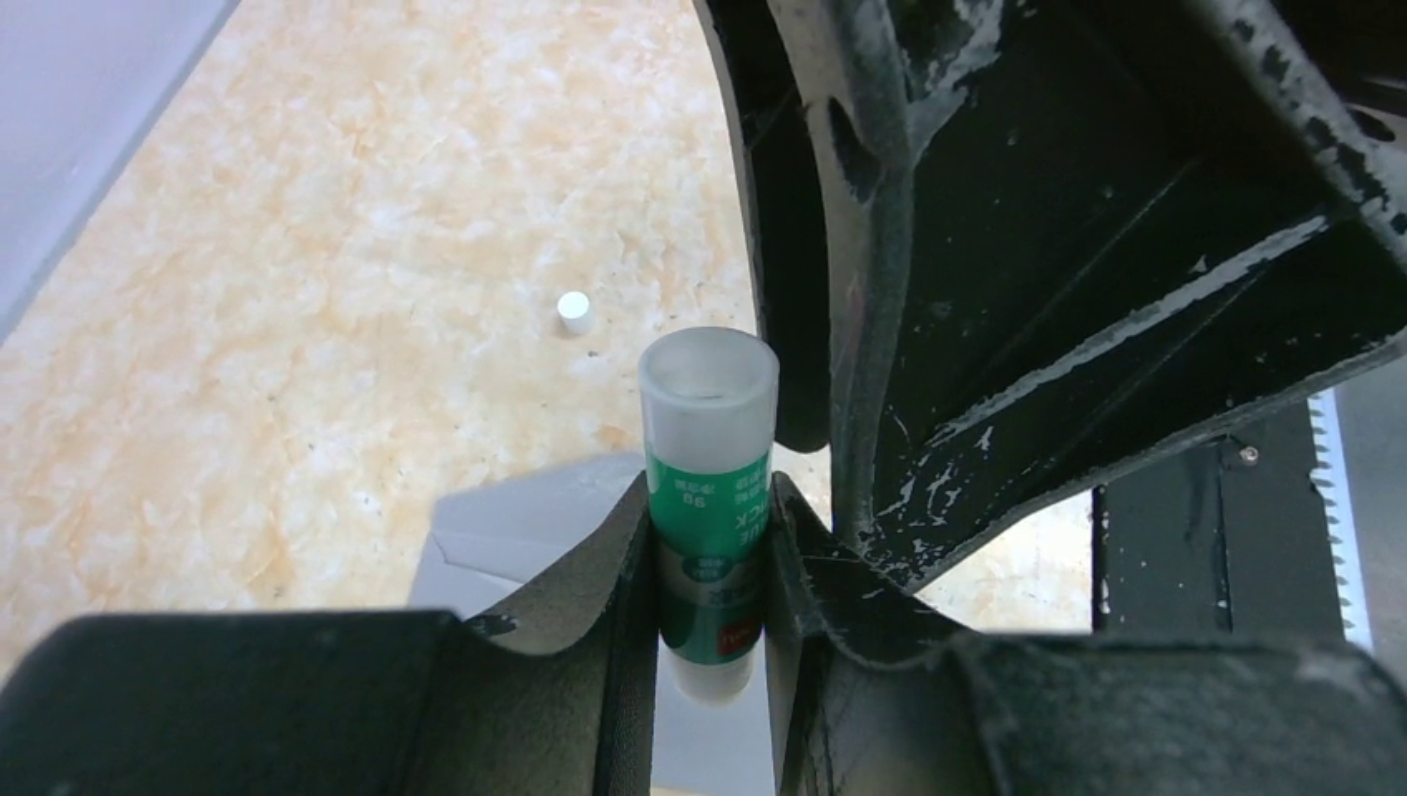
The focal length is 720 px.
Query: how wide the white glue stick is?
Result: roughly 1.8 cm
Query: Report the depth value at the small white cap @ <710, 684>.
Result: roughly 13.1 cm
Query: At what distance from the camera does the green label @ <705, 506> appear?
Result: roughly 10.6 cm
